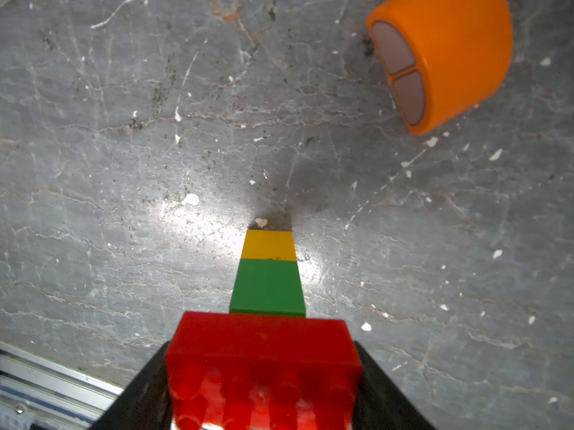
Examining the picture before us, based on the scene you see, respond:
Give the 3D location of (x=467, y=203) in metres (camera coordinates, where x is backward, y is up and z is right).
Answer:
(-0.163, 0.007, 0.112)

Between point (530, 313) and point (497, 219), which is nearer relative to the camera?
point (497, 219)

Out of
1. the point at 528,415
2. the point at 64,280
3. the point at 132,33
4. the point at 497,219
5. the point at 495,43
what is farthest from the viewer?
the point at 528,415

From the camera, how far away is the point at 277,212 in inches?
6.54

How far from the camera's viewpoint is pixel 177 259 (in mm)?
178

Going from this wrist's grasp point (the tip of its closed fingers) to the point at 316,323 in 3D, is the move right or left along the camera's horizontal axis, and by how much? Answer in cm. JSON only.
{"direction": "right", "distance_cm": 2.0}

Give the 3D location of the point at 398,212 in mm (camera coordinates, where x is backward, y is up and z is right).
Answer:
(-165, 2, 71)

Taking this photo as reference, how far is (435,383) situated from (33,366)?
1.240ft

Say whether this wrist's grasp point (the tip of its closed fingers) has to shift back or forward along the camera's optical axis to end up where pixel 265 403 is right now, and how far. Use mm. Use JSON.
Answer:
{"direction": "back", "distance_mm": 17}

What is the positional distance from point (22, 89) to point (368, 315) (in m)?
0.282

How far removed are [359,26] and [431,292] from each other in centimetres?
16.7

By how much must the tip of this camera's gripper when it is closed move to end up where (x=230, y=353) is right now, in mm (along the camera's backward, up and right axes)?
(17, 8, -10)

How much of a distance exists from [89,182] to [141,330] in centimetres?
12.5

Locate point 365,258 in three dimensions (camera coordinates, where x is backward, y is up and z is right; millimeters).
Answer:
(-176, -28, 54)

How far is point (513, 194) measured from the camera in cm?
16.1

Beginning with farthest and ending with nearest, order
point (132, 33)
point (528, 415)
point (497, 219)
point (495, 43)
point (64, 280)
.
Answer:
point (528, 415) > point (64, 280) > point (497, 219) > point (132, 33) > point (495, 43)

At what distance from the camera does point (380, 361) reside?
0.672 ft

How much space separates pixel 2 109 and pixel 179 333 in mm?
198

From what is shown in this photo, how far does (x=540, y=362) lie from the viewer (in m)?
0.201

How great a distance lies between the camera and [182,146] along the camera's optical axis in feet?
0.499

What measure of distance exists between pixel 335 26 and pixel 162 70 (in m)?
0.102

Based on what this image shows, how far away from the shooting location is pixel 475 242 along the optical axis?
0.562ft

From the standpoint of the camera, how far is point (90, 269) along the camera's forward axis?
183 mm

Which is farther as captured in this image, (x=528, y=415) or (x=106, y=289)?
(x=528, y=415)

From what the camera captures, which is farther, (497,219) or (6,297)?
(6,297)

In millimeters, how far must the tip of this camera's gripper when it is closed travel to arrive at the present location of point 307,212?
91

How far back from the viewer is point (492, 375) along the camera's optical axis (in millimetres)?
207
